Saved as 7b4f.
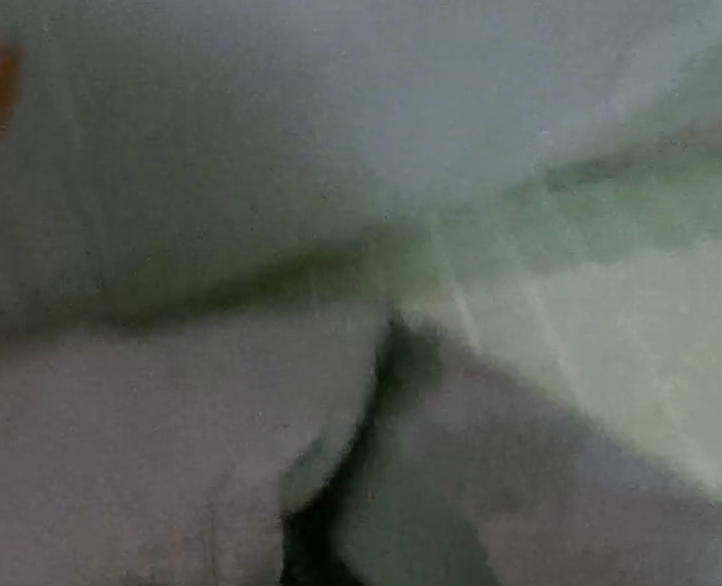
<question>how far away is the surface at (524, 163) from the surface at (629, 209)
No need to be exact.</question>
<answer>about 73 millimetres</answer>
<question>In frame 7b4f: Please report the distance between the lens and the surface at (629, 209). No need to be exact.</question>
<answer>about 426 millimetres</answer>
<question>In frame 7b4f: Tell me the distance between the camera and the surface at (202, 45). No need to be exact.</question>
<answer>about 310 millimetres</answer>
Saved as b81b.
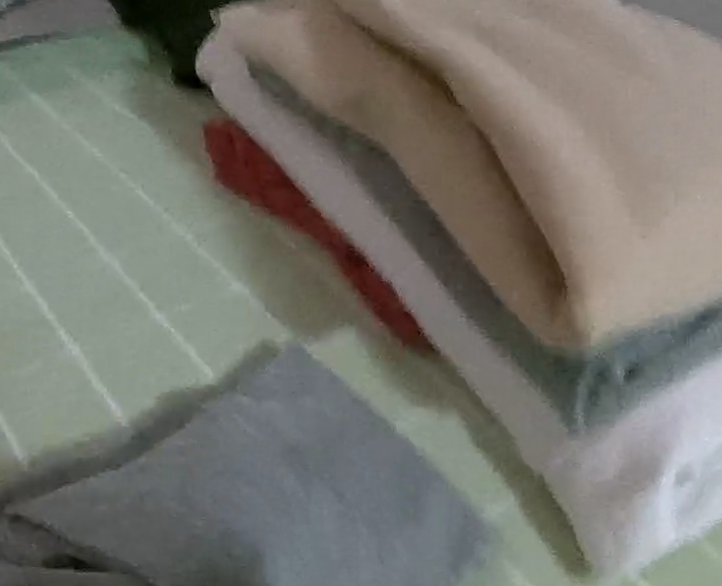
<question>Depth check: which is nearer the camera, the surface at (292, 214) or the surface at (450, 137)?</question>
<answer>the surface at (450, 137)</answer>
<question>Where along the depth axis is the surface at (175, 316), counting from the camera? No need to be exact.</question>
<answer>about 283 millimetres</answer>
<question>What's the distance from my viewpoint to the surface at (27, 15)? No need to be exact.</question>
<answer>about 485 millimetres</answer>
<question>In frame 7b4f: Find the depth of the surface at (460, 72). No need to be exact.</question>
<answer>about 351 millimetres</answer>
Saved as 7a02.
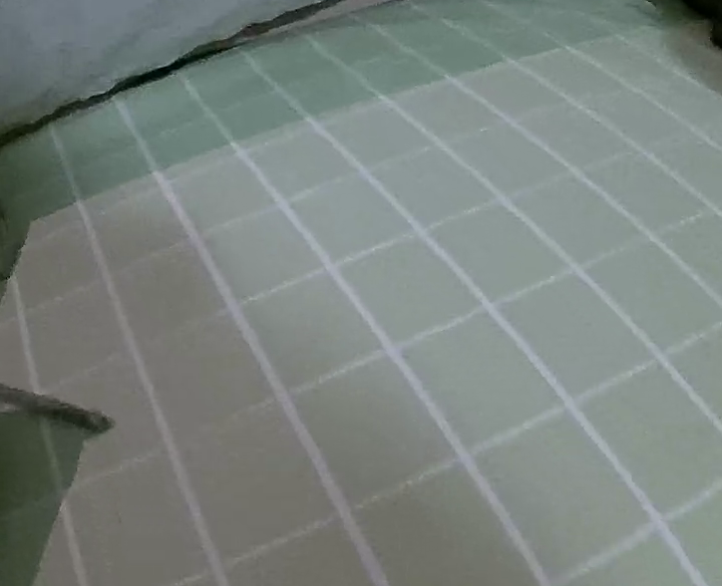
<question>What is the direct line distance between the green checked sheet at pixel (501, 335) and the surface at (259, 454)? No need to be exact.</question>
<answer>about 84 millimetres</answer>
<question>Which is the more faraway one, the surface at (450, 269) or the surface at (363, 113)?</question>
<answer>the surface at (363, 113)</answer>
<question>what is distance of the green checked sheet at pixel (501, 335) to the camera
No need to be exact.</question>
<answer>about 233 millimetres</answer>
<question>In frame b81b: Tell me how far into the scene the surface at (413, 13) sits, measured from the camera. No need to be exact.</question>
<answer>about 240 millimetres</answer>
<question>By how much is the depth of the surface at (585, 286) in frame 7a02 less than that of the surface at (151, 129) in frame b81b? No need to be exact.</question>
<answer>157 millimetres</answer>
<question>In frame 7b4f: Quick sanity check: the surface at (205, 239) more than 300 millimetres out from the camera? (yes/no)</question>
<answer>yes</answer>
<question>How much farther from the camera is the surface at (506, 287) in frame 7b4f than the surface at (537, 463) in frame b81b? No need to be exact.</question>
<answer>151 millimetres</answer>
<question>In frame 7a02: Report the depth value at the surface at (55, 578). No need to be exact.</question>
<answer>about 185 millimetres</answer>
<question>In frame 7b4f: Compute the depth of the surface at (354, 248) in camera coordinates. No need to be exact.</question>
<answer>about 429 millimetres</answer>
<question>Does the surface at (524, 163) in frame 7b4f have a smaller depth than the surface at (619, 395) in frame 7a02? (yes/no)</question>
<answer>no</answer>
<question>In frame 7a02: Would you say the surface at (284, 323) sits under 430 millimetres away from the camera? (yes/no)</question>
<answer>yes</answer>
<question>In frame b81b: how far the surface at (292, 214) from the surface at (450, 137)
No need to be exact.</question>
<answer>about 126 millimetres</answer>
